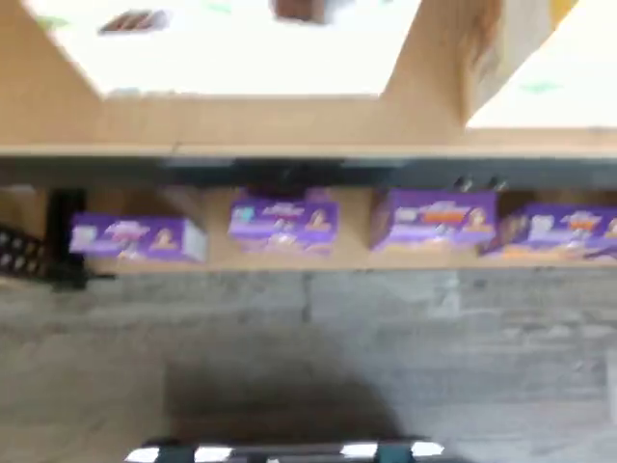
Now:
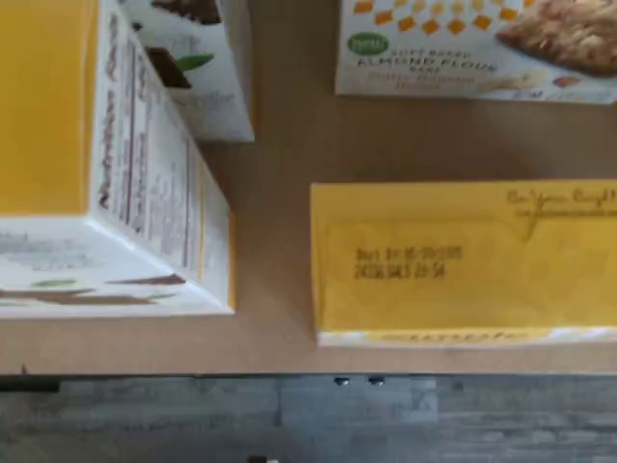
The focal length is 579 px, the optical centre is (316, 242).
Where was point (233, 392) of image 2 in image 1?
[262, 290]
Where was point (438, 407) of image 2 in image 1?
[460, 304]
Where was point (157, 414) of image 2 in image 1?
[188, 311]
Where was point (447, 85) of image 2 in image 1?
out of view
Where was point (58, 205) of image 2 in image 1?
out of view
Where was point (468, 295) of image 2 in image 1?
out of view
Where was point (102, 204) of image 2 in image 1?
out of view
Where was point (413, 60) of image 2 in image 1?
out of view
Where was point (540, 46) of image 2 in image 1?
out of view
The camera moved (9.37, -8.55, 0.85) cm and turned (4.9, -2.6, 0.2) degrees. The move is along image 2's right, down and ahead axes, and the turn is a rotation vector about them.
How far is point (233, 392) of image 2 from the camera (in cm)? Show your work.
Match in image 1: (262, 290)
Lens distortion: small
Without the rotation = (262, 290) rotated by (-4.9, 2.6, -0.2) degrees = (288, 340)
Shift in x = 288 - 233 = 55 px
Pixels from centre = 288 - 316 = -28 px
Depth = (focal length * move right - pixels from centre * move ahead) / shift = (579 * 9.37 - (-28) * 0.85) / 55 = (5425.23 - (-23.8)) / 55 = 5449.03 / 55 = 99.1 cm
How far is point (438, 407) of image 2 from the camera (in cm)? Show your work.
Match in image 1: (460, 304)
Lens distortion: small
Without the rotation = (460, 304) rotated by (-4.9, 2.6, -0.2) degrees = (491, 355)
Shift in x = 491 - 438 = 53 px
Pixels from centre = 491 - 316 = 175 px
Depth = (focal length * move right - pixels from centre * move ahead) / shift = (579 * 9.37 - 175 * 0.85) / 53 = (5425.23 - 148.75) / 53 = 5276.48 / 53 = 99.6 cm
